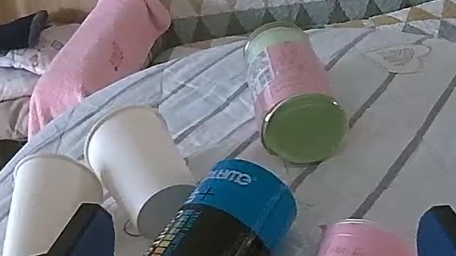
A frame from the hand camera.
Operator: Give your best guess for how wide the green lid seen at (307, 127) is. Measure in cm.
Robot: 6.4cm
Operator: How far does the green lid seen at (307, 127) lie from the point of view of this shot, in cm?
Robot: 33.9cm
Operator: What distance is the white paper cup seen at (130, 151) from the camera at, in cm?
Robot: 31.4cm
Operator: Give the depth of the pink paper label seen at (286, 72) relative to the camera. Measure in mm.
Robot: 354mm
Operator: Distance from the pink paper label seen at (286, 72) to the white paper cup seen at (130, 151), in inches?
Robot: 5.1in
